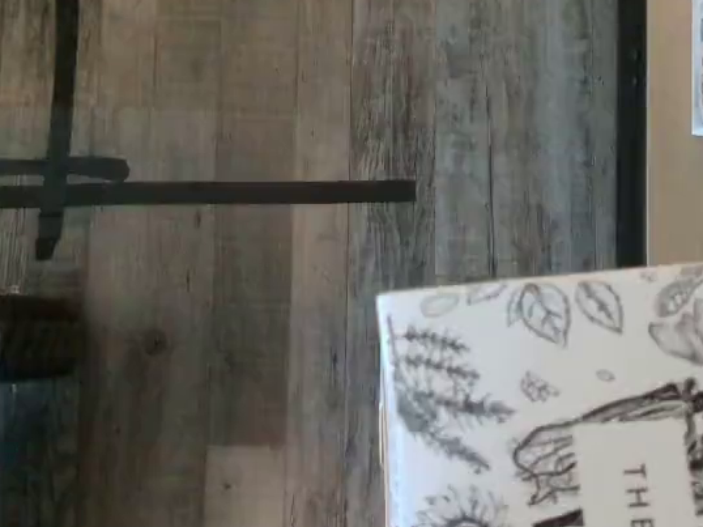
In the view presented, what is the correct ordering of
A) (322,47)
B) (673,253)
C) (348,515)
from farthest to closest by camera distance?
(322,47) > (348,515) > (673,253)

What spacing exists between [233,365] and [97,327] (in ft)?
0.37

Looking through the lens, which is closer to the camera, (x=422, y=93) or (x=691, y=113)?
(x=691, y=113)

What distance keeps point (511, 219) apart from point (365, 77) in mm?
171

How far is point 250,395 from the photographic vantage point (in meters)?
0.64

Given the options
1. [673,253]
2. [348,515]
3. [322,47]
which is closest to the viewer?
[673,253]

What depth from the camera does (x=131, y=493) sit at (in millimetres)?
633

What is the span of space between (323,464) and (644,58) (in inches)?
15.87

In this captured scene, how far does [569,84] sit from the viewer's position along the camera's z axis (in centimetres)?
66.3

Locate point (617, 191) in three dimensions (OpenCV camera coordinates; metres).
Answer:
(0.222, -0.060, 0.652)

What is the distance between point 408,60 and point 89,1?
27.2cm

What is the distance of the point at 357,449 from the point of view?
2.081 ft

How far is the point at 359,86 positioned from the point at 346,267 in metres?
0.15

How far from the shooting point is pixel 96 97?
66.8 cm

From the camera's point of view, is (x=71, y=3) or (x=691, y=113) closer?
(x=691, y=113)

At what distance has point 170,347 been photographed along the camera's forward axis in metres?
0.65

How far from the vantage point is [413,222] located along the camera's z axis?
0.65 meters

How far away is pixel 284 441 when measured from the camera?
635 mm

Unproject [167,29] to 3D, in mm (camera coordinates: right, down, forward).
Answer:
(-154, -196, 673)

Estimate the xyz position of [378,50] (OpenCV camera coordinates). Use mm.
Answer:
(23, -180, 669)

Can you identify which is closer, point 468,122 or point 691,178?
point 691,178

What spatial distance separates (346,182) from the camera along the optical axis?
65.8 centimetres

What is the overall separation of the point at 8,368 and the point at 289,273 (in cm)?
23.4
